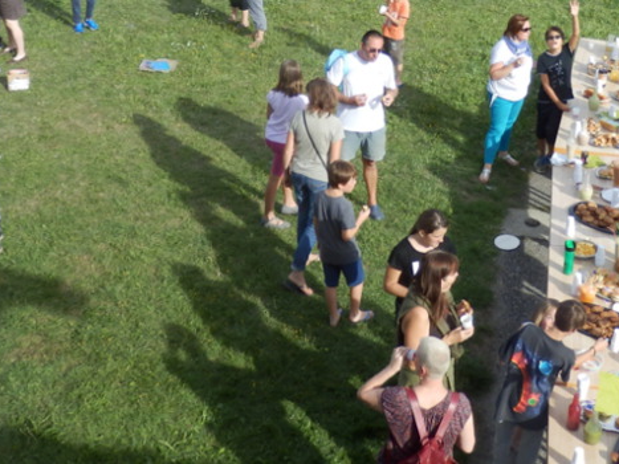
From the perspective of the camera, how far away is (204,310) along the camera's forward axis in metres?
9.12

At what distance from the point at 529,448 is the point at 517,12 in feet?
37.5

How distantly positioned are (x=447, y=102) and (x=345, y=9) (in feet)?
12.5

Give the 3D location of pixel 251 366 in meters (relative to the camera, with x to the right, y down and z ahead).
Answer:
(-0.46, 1.09, 8.41)

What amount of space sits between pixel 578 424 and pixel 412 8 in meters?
11.7

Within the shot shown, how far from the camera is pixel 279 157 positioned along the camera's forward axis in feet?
33.0

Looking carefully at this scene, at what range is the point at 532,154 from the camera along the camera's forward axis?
40.1 ft

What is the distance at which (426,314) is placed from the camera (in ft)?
21.1

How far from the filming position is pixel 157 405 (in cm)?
799

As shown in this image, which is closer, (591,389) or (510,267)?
(591,389)

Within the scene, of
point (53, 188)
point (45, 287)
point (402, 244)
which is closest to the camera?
point (402, 244)

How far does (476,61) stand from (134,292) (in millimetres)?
7499

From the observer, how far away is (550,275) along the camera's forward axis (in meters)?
7.95

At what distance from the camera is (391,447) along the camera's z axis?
19.6 feet

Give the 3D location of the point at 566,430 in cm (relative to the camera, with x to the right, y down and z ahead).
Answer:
(161, 124, 627)

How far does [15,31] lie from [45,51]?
643 millimetres

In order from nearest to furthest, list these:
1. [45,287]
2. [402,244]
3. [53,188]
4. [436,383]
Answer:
1. [436,383]
2. [402,244]
3. [45,287]
4. [53,188]

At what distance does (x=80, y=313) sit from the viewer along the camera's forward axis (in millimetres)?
9137

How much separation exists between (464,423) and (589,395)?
1157 mm

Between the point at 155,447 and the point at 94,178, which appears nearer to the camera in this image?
the point at 155,447

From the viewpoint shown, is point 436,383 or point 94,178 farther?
point 94,178

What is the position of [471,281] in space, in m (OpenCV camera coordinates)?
(1.52, 0.47, 9.50)

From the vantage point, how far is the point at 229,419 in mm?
7834
